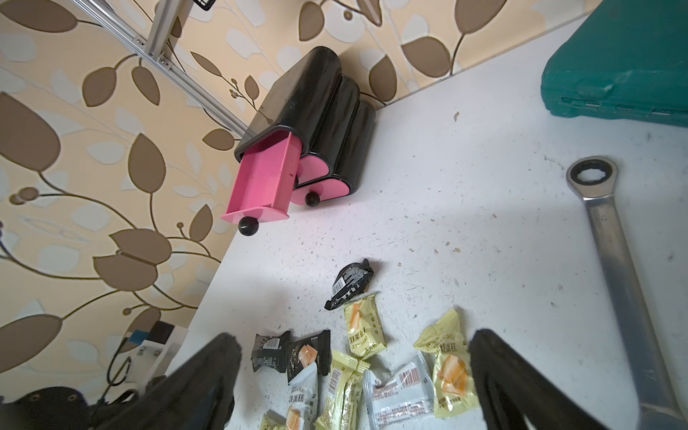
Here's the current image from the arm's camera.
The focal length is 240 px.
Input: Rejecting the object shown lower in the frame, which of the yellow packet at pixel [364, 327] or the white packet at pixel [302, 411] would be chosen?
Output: The yellow packet.
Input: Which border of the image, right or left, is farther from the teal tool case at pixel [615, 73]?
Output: Left.
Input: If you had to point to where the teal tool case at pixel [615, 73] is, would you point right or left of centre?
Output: Right.
